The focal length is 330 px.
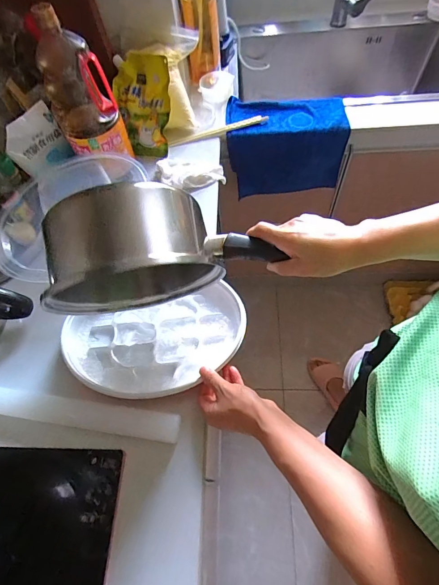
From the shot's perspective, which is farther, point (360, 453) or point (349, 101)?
point (349, 101)

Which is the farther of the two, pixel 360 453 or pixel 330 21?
pixel 330 21

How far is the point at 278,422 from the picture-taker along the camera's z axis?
1.211ft

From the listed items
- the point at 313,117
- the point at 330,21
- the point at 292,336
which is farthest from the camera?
the point at 292,336

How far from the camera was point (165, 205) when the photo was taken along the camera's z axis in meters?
0.347

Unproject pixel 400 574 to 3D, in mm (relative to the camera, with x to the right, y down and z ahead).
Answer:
(136, 211, 247)

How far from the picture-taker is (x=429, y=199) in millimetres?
983

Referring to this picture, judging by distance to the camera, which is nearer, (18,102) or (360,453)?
(360,453)

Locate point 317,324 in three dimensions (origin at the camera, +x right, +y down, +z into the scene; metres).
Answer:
(0.396, 0.131, 1.337)

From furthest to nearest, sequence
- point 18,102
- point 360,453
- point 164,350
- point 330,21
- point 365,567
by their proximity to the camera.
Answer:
point 330,21 > point 18,102 > point 164,350 > point 360,453 > point 365,567

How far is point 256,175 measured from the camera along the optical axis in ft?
2.882

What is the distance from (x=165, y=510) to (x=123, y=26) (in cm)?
90.6

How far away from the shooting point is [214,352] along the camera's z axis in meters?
0.505

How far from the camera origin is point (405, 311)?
4.305ft

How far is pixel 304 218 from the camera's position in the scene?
1.283 ft

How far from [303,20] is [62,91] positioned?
0.875 m

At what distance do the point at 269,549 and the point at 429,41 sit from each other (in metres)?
1.645

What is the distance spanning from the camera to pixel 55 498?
1.830 ft

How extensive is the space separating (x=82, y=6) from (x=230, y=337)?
2.141ft

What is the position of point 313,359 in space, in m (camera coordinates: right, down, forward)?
(0.367, 0.263, 1.299)

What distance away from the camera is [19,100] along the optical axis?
23.94 inches

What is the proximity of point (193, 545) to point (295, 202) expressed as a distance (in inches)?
32.09

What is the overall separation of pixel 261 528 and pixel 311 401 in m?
0.433
